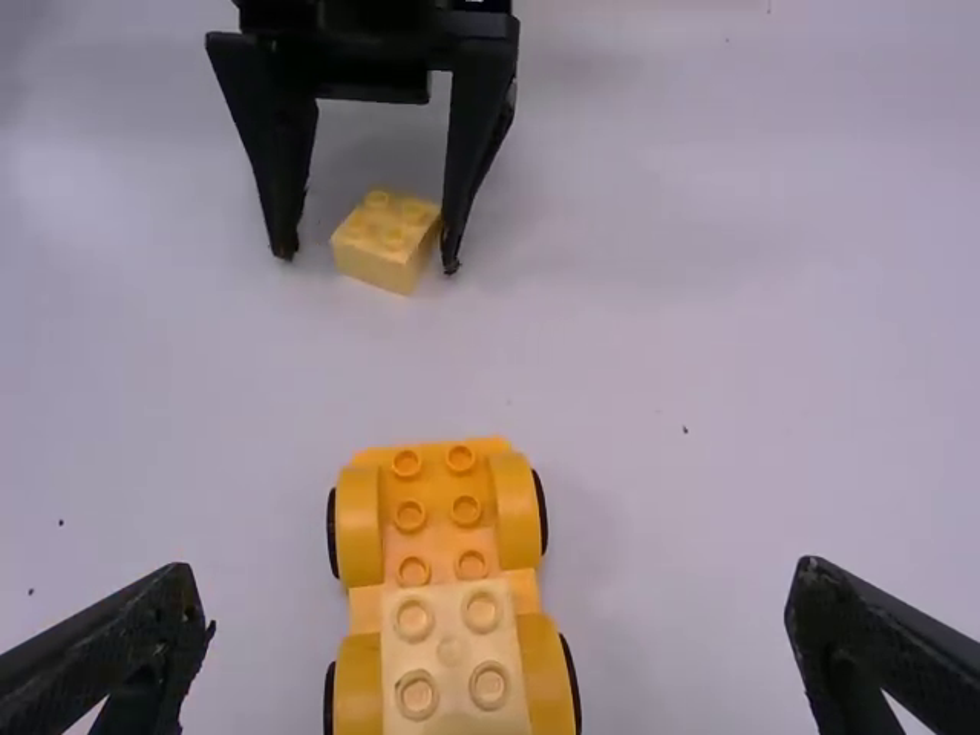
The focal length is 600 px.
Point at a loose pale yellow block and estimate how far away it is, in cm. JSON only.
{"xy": [386, 242], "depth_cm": 23.1}
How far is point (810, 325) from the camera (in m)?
0.247
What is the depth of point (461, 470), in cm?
17.5
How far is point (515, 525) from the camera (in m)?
0.163
